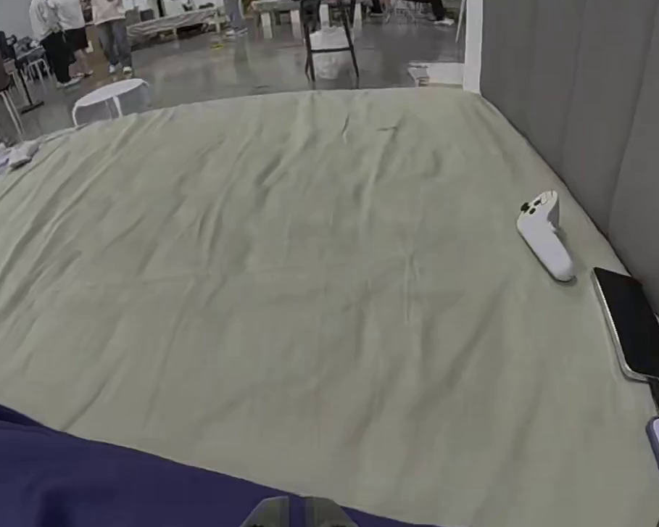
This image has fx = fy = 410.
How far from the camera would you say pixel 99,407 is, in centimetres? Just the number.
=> 31.6
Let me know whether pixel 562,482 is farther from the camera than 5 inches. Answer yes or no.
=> yes
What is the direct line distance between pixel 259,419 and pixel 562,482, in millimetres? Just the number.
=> 241
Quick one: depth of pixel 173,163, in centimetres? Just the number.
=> 70.3
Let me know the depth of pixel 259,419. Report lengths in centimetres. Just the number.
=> 30.5
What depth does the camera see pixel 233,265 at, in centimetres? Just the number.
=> 45.9
